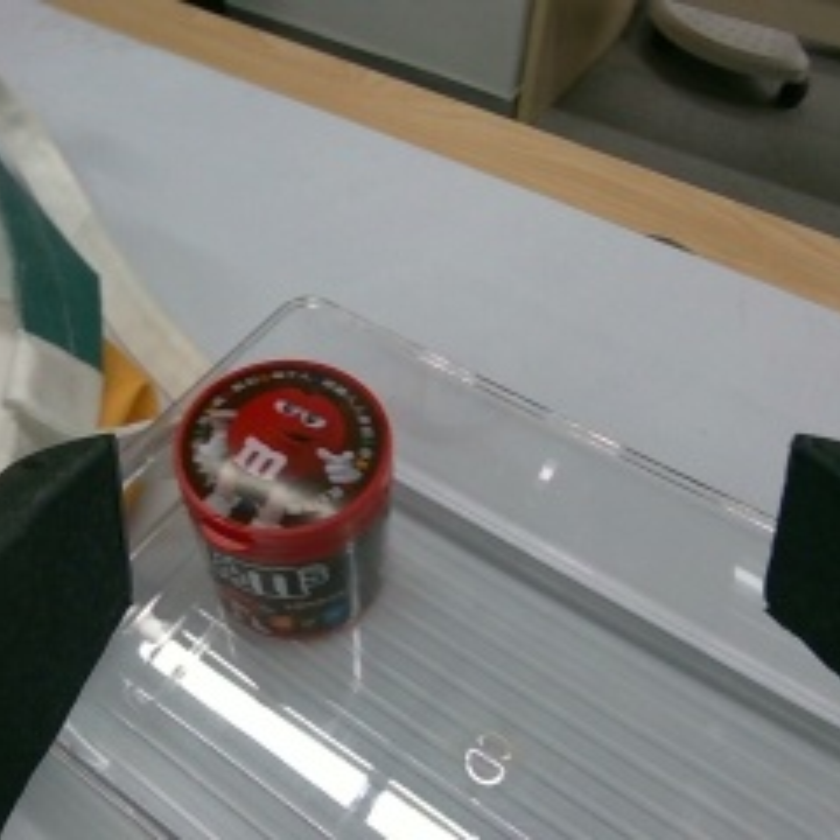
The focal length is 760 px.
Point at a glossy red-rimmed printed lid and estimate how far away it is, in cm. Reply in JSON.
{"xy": [285, 428], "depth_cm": 22.3}
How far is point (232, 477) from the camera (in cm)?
21.4
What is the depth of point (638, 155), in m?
1.510
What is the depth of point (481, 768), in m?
0.240
